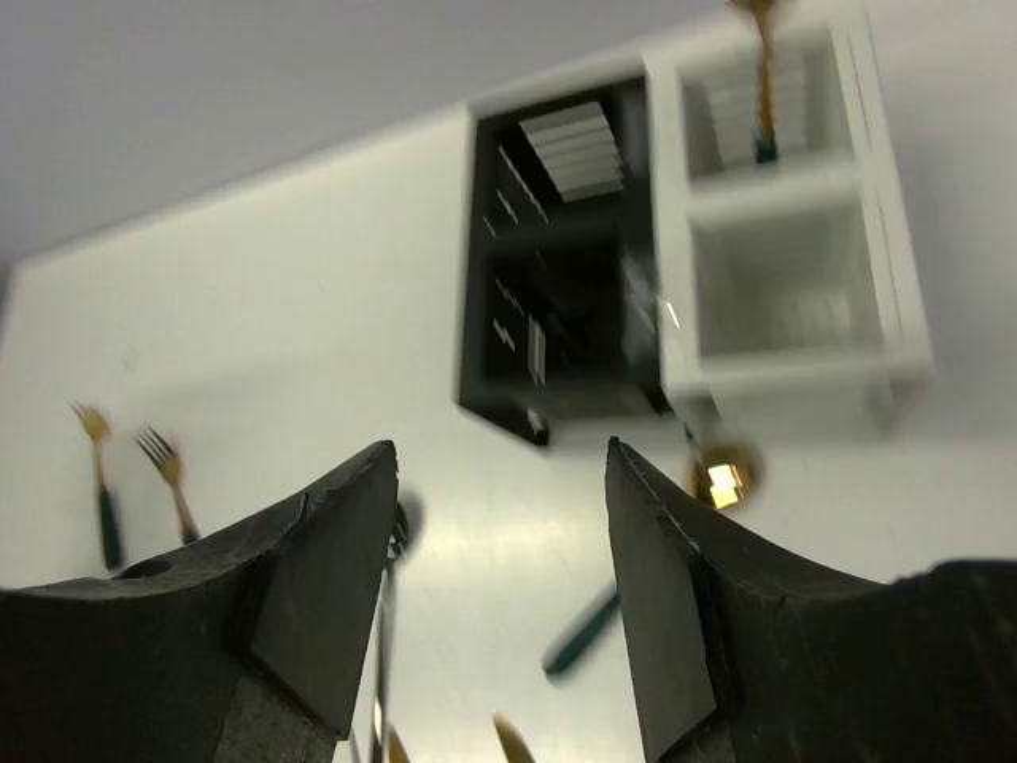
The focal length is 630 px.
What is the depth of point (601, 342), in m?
0.40
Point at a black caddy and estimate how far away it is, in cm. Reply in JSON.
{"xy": [556, 286], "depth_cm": 35.6}
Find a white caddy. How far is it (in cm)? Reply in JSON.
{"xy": [795, 239], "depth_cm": 30.8}
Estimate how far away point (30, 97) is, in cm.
52.8
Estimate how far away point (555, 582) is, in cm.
41.2
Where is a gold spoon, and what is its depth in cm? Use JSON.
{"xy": [763, 80], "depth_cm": 32.4}
